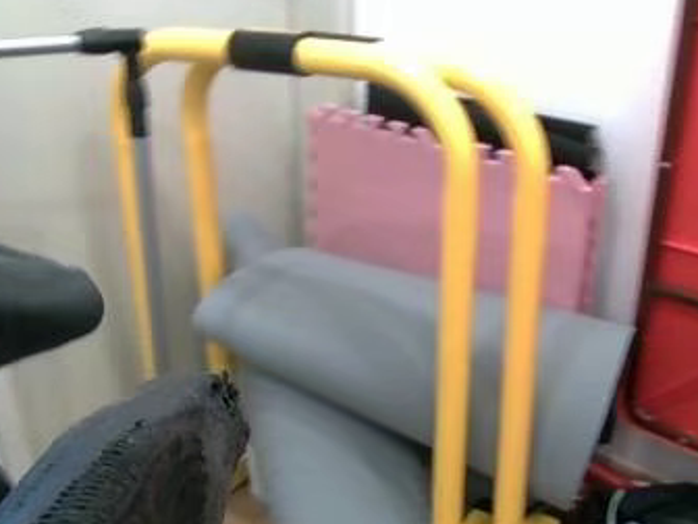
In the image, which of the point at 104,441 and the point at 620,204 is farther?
the point at 620,204

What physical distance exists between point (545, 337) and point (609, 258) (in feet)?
0.62

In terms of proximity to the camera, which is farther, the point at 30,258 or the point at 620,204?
the point at 620,204

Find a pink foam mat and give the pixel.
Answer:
[431,202]

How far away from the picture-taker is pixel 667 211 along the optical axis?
40.46 inches

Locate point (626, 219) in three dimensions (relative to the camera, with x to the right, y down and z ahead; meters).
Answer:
(0.377, -0.056, 1.118)

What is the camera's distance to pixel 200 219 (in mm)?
1177

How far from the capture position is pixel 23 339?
173 millimetres

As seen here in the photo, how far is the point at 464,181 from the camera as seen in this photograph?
88.0cm

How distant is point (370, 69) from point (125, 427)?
842 millimetres

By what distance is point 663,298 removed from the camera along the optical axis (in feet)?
3.48

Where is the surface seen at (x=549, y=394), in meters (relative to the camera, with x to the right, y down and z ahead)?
(0.246, 0.163, 1.004)

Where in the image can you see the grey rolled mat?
[374, 375]

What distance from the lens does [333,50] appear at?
0.91 metres

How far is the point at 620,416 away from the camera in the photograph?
3.883ft

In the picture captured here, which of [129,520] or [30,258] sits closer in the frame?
[129,520]

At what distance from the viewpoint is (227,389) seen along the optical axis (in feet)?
0.33

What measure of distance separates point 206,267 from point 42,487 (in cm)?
114.2
